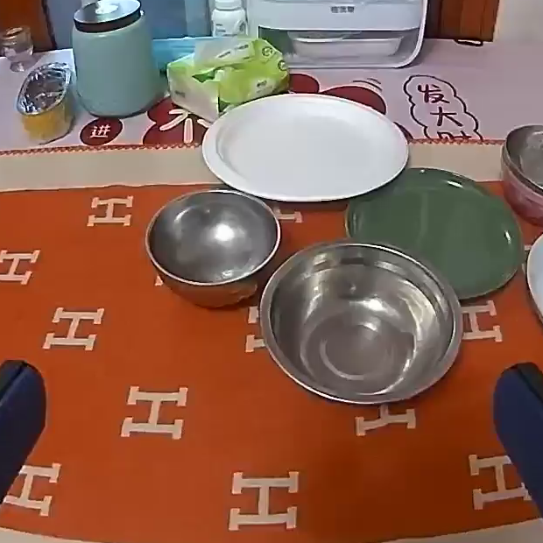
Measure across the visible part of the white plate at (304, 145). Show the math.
Physical span: about 23.4 cm
Opposite edges: (201, 148), (409, 148)
Span in the image = 409 - 201 = 208 px
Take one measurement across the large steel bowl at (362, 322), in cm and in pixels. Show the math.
Physical span: about 15.2 cm
Opposite edges: (259, 309), (460, 338)
Span in the image = sqrt((460 - 259)^2 + (338 - 309)^2) = 203 px
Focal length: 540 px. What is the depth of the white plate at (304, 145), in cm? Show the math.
Distance = focal length * physical span / span in the image = 540 * 23.4 / 208 = 60.8 cm
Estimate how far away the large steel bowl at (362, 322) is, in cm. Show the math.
Distance = focal length * physical span / span in the image = 540 * 15.2 / 203 = 40.4 cm
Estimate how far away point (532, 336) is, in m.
0.42
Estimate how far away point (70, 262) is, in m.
0.50
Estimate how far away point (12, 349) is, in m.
0.43
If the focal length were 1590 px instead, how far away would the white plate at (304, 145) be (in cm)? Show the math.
Distance = focal length * physical span / span in the image = 1590 * 23.4 / 208 = 178.9 cm
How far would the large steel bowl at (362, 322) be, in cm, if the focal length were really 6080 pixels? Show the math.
Distance = focal length * physical span / span in the image = 6080 * 15.2 / 203 = 455.3 cm
